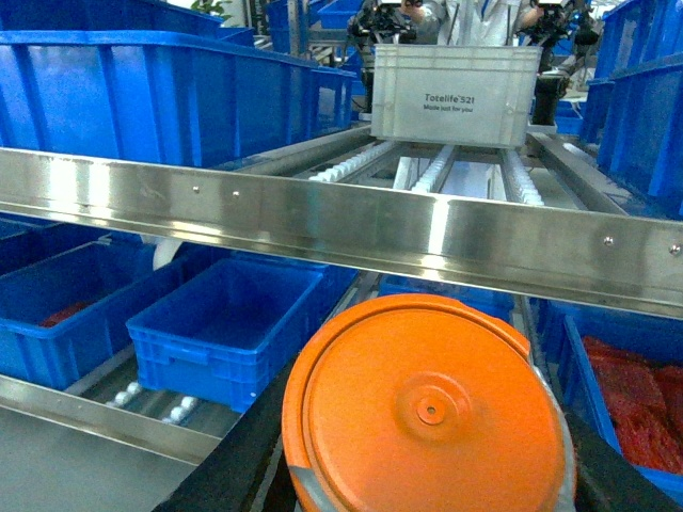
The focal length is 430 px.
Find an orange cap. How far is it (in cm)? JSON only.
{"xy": [418, 408], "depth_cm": 6.6}
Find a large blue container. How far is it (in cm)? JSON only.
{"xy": [155, 96], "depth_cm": 52.9}
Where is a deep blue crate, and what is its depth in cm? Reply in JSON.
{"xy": [233, 356], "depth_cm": 86.2}
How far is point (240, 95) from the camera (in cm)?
64.9
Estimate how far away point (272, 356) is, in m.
0.929
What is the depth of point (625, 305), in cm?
45.0
